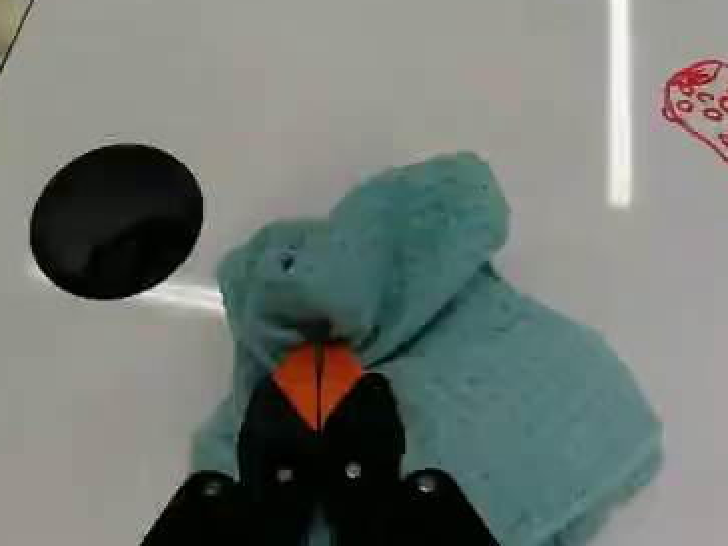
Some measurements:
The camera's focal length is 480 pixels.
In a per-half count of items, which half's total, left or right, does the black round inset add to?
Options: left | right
left
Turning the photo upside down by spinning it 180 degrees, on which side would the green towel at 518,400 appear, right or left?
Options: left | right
left
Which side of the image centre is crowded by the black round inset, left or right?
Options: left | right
left
